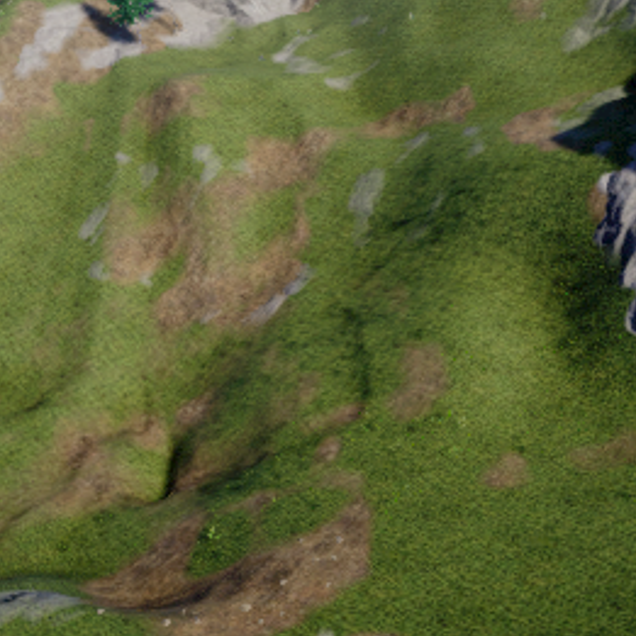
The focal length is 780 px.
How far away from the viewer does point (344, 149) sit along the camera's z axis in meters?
51.7

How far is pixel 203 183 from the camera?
169ft

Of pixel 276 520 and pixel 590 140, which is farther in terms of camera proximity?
pixel 590 140

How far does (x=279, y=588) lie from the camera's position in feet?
93.0

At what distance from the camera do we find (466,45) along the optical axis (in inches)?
2165

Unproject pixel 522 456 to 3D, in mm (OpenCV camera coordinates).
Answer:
(7368, 4757, 32458)

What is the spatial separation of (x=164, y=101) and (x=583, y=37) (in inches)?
1167

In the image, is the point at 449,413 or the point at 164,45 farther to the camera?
the point at 164,45

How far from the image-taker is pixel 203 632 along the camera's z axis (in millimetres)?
26335

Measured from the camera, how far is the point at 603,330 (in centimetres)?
3581

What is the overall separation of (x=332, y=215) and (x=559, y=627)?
92.8 ft

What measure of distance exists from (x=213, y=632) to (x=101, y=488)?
1426cm

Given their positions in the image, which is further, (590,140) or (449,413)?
(590,140)

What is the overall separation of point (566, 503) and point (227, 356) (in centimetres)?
1971

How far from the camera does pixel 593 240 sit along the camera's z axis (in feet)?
125

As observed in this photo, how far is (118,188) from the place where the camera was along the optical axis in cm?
5353

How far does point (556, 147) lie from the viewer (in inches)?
1632

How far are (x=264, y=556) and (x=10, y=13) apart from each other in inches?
2172

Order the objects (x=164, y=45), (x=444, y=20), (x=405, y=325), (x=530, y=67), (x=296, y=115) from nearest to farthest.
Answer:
(x=405, y=325) < (x=530, y=67) < (x=296, y=115) < (x=444, y=20) < (x=164, y=45)

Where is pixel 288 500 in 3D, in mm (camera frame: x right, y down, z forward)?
(-1363, 6787, 32979)

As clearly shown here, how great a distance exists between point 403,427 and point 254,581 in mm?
9191

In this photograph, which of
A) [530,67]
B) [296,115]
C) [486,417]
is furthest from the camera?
[296,115]

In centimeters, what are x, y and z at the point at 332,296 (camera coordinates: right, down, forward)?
(65, -143, 4417)
